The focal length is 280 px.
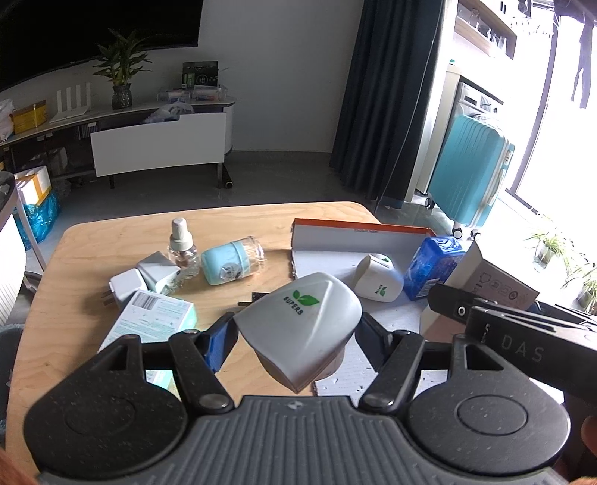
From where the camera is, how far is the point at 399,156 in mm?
1124

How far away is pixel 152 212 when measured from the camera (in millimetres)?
1097

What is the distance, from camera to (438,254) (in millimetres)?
296

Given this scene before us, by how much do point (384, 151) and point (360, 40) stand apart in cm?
69.4

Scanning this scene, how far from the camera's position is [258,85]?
1332 millimetres

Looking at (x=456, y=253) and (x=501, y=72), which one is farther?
(x=501, y=72)

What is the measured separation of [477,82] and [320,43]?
0.999 meters

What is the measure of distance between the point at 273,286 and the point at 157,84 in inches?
55.85

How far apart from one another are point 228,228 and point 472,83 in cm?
173.8

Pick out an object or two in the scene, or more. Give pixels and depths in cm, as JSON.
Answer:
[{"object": "white cap", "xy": [181, 244], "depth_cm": 30.2}, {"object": "orange-rimmed box lid", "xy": [358, 228], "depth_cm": 39.3}, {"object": "wooden table", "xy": [93, 243], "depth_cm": 35.1}, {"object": "green leaf logo", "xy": [307, 300], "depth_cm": 12.5}, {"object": "blue packet", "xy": [435, 267], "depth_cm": 30.5}, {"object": "blue suitcase", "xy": [474, 168], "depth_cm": 112.3}]

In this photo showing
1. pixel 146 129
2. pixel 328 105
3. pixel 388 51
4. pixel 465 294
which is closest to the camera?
pixel 465 294

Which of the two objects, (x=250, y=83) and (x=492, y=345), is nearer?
(x=492, y=345)

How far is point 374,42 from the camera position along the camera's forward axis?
110.3 cm

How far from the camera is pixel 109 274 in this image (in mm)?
308

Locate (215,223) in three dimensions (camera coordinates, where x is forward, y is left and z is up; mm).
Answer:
(431, 130, 53)

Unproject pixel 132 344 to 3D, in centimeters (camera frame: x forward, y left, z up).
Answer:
(8.1, 5.7, -3.0)

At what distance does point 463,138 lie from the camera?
1.186 metres

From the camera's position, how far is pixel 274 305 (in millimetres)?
126
